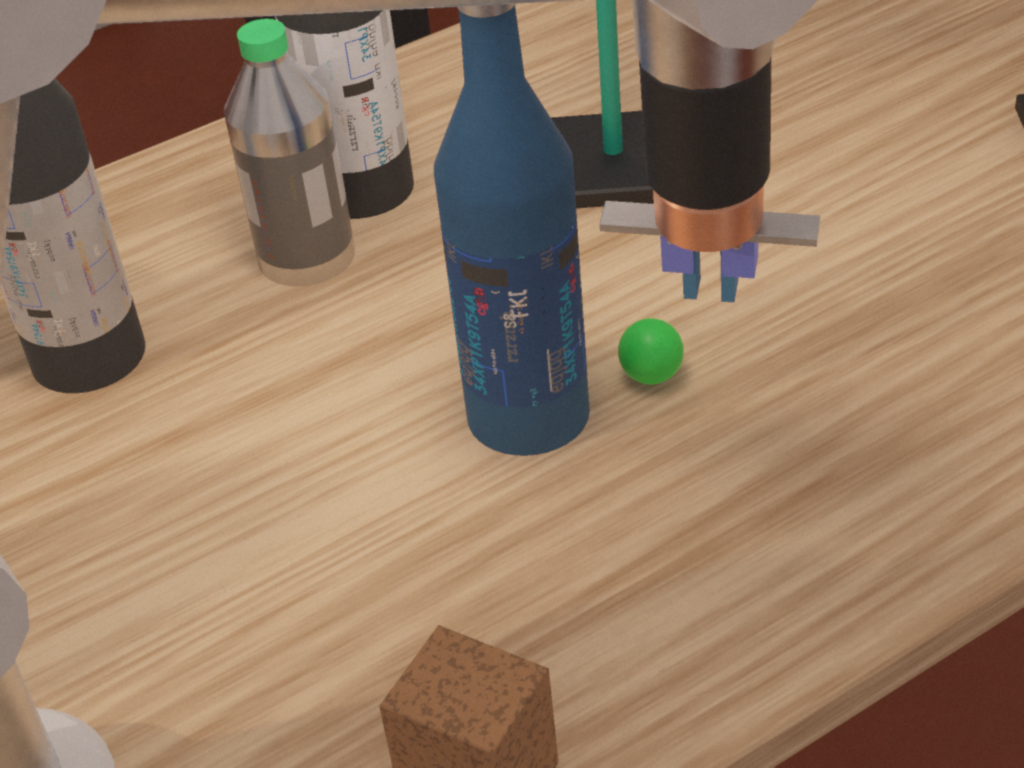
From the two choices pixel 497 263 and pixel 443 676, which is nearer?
pixel 443 676

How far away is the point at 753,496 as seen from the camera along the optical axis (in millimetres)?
974

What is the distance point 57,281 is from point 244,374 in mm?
133

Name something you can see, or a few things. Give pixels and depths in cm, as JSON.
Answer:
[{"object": "bottle", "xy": [287, 162], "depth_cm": 108.5}]

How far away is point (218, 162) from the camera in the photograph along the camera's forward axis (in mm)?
1272

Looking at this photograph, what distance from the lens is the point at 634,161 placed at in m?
1.204

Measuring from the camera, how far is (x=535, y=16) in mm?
1394

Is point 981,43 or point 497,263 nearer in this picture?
point 497,263

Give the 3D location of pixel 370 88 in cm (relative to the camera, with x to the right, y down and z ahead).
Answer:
(-9.5, -19.9, 114.0)

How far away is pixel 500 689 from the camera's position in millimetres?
790

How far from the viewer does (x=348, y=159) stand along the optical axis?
1.171 m

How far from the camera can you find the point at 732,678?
0.879 metres

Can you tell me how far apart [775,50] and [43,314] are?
61.1 cm

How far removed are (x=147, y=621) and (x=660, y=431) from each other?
1.050 ft

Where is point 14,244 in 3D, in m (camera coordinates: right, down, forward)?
(-0.297, -0.083, 1.009)

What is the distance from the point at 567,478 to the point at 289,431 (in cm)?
17.9

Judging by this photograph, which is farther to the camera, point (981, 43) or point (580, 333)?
point (981, 43)

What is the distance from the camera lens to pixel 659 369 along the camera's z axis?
3.370 ft
